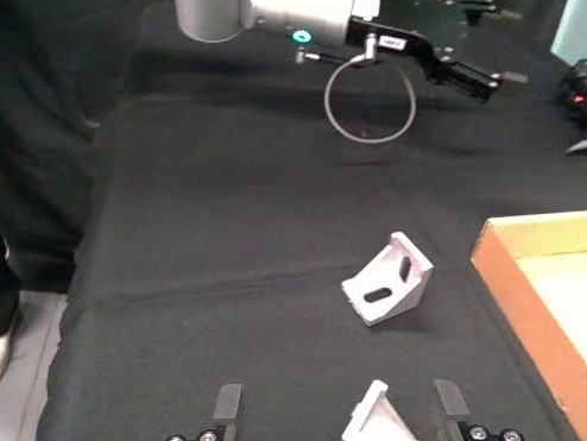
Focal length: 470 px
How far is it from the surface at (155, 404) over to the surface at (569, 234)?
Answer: About 31 cm.
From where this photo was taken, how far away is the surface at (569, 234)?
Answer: About 34 cm.
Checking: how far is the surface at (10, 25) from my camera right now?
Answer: About 90 cm.
